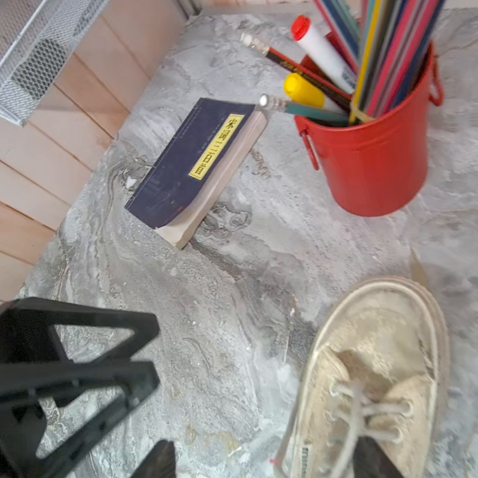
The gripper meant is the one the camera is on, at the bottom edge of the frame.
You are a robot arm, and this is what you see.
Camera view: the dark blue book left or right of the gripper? left
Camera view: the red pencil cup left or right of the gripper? right
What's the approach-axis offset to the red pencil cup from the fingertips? around 19.0 centimetres
